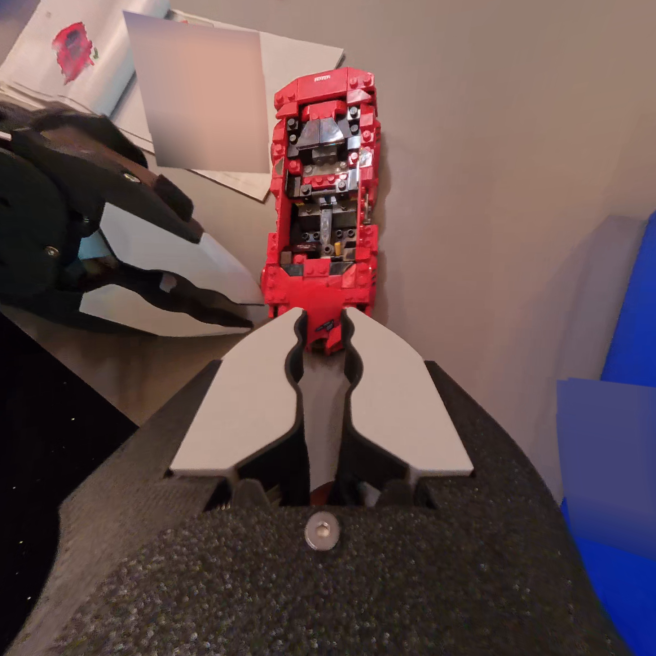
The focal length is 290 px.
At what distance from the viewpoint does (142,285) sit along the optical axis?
0.17 metres

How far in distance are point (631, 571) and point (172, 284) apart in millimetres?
258

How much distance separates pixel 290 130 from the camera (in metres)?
0.19

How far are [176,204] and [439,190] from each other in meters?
0.16

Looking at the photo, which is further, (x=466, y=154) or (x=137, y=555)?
(x=466, y=154)

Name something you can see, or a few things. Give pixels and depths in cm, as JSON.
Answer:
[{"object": "tan table", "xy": [488, 172], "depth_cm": 18.0}, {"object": "red lego car", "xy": [325, 194], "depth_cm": 18.8}, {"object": "open instruction booklet", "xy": [57, 59], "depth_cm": 29.2}]

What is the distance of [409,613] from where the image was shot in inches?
1.61

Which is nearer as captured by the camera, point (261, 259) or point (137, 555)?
point (137, 555)

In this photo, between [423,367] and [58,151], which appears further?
[58,151]

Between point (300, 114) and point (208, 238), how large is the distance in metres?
0.10

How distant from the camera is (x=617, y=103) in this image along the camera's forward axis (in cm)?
16.7

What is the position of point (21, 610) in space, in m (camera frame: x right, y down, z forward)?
(-0.214, 0.197, 0.202)

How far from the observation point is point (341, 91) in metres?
0.18

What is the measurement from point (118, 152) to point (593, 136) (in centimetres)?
27.5

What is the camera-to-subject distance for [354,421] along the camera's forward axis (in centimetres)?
7.4

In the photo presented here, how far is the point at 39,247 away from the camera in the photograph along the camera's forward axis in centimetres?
13.3

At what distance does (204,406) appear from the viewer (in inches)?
3.05

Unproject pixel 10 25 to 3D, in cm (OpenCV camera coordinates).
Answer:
(-35.5, -34.0, 32.9)
